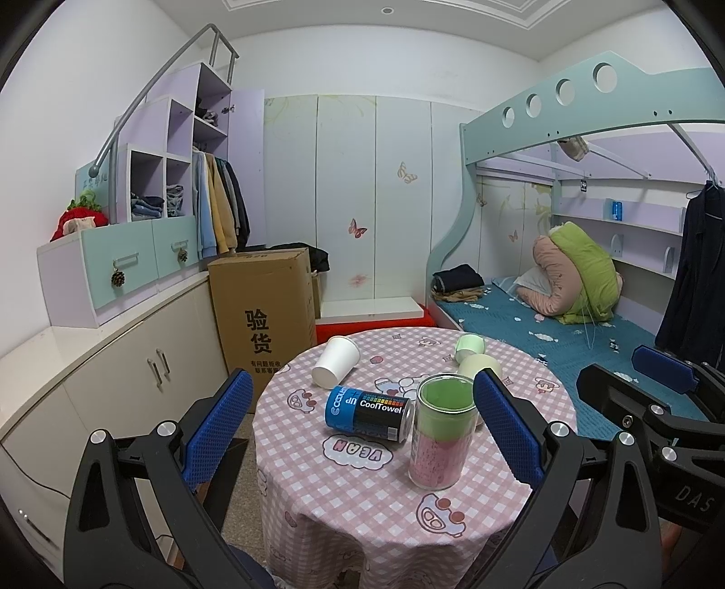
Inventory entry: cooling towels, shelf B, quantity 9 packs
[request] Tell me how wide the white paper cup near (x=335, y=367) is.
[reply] 6.1 centimetres
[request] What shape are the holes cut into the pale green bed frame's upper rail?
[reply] Round, like circles
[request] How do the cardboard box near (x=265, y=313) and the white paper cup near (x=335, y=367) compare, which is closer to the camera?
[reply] the white paper cup
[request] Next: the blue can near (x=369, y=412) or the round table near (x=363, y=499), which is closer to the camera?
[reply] the round table
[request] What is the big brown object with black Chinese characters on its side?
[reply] It is a cardboard box.
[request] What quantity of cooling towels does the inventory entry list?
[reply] The entry lists 9 packs of cooling towels.
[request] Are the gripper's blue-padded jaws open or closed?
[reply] The gripper is open.
